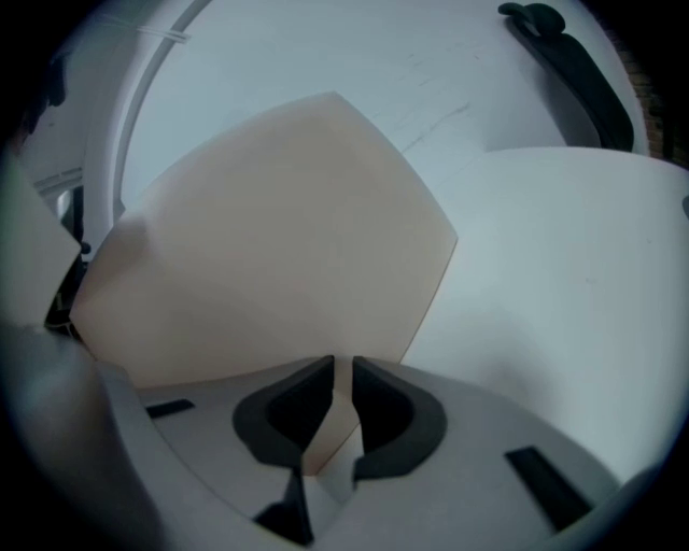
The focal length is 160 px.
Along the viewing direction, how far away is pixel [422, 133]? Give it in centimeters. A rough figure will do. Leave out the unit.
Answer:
33
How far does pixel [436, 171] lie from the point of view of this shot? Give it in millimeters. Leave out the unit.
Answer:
370
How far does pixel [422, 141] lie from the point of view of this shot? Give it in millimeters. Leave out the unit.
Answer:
336
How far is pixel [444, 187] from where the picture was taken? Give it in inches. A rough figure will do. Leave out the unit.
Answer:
15
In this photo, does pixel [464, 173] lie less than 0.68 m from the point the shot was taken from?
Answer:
Yes.
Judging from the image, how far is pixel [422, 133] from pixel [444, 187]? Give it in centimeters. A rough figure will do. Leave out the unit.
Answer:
16
